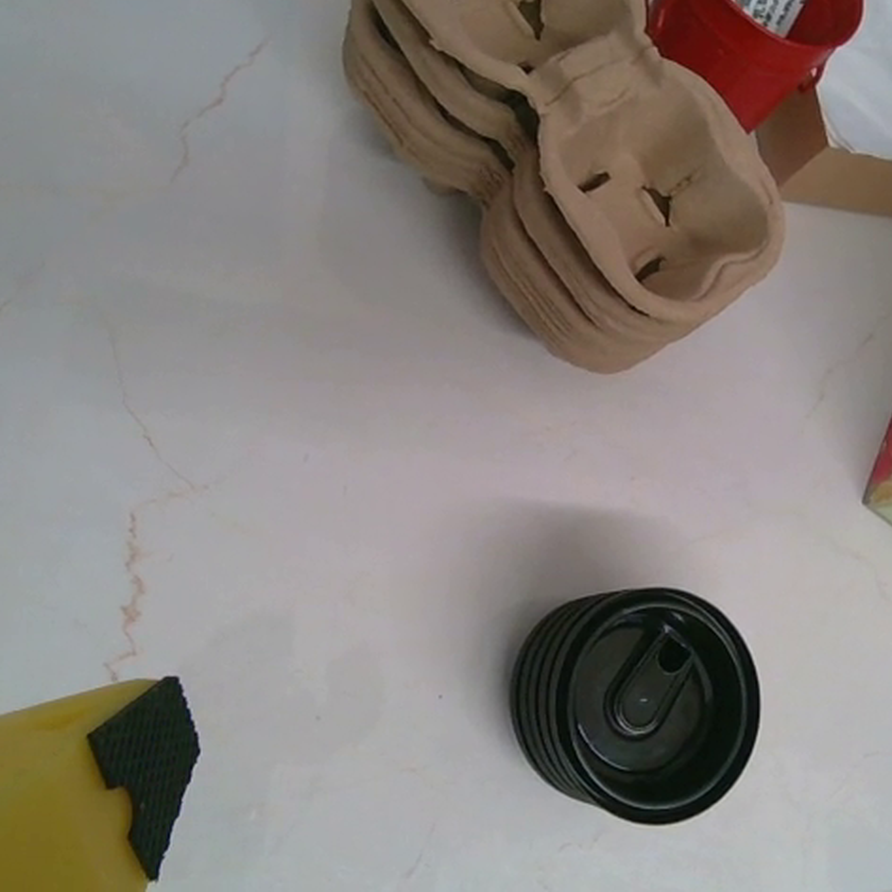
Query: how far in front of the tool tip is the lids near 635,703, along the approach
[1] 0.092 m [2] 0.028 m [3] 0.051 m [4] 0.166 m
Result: [4]
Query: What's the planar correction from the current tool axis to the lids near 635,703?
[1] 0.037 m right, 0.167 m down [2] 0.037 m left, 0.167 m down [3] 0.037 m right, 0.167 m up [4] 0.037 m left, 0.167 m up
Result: [1]
